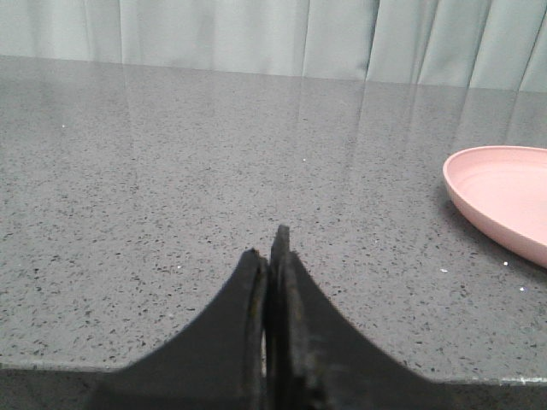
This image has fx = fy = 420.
Point (503, 310) lies at roughly 9 inches from the camera.
The z-distance from the camera to point (407, 212) is 13 inches.
The 3D distance between point (279, 68) and point (28, 153) comes to 19 inches.
The camera is separated from point (209, 213) by 12 inches.
